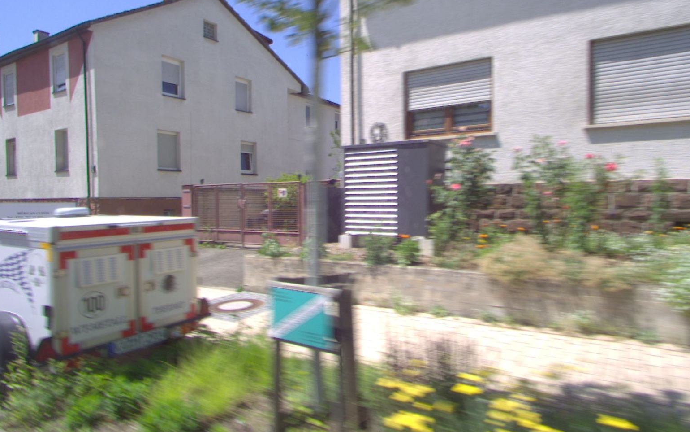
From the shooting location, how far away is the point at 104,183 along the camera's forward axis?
1532 centimetres

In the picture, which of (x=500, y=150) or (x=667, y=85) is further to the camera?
(x=500, y=150)

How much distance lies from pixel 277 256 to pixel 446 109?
4.14m

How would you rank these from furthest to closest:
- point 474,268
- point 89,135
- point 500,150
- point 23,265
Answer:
point 89,135
point 500,150
point 474,268
point 23,265

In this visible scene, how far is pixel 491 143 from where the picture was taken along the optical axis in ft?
25.2

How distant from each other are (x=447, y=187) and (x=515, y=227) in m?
1.51

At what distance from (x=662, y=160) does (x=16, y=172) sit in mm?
22949

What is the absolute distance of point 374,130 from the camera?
903 centimetres

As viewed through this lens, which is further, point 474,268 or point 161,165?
point 161,165

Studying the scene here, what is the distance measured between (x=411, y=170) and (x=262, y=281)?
2844 millimetres

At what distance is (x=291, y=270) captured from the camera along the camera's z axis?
263 inches

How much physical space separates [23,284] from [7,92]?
66.7 feet

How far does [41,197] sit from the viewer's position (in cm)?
1775

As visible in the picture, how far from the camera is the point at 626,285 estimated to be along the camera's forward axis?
4126mm

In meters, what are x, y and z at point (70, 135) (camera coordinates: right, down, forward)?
(-9.77, -2.76, 16.27)

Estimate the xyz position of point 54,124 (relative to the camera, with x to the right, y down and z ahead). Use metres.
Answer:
(-10.71, -3.25, 16.89)

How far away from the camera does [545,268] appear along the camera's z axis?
15.3 ft

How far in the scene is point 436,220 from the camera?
6.27 meters

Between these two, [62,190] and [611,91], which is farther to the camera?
[62,190]

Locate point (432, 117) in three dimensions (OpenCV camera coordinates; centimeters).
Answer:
(172, -185, 850)

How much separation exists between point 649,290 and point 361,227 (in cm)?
326

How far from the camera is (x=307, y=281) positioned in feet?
21.3

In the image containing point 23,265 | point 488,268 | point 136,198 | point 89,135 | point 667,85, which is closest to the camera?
point 23,265
